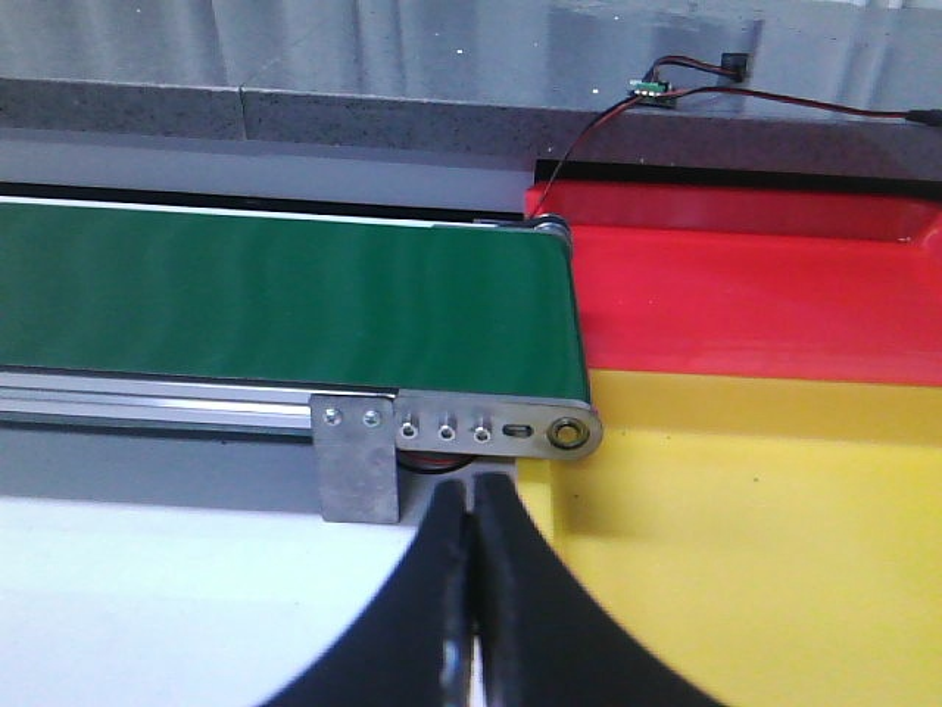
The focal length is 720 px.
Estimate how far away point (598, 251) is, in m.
0.536
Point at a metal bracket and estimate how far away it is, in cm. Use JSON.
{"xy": [361, 457], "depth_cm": 30.0}
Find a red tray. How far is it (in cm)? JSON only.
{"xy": [736, 295], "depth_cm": 48.5}
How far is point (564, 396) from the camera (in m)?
0.283
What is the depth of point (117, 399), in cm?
29.7
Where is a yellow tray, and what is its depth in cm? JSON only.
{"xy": [736, 560], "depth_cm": 30.2}
